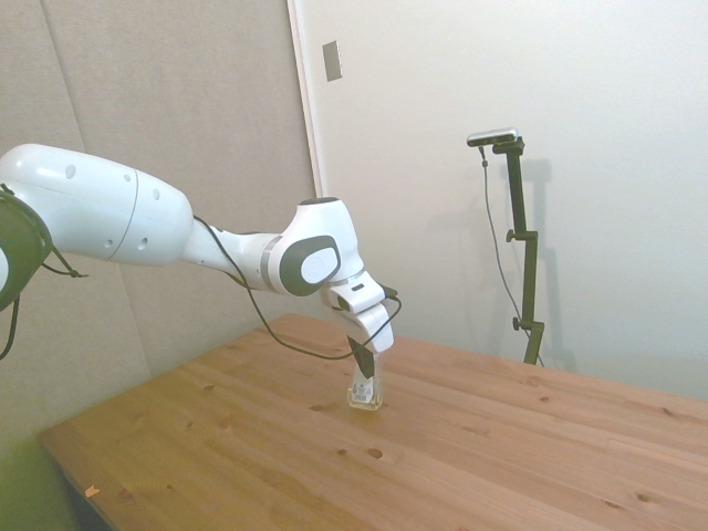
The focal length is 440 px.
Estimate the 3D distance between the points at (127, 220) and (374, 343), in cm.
39.6
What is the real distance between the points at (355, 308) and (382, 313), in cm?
4.7
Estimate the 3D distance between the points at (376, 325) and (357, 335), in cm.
6.5
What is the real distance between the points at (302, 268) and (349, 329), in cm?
18.9
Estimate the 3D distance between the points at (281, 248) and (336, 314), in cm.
21.5
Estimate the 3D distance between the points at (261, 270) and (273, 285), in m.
0.03
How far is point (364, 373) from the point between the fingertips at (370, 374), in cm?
1.6
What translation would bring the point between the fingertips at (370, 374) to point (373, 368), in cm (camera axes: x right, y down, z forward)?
0.6, -1.3, -1.0
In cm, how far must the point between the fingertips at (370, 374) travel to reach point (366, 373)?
1.8
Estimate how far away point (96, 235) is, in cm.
44.5
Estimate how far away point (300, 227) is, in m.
0.66
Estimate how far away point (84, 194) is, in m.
0.43
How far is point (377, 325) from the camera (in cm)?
69.1
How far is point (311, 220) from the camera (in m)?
0.66
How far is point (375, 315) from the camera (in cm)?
69.1
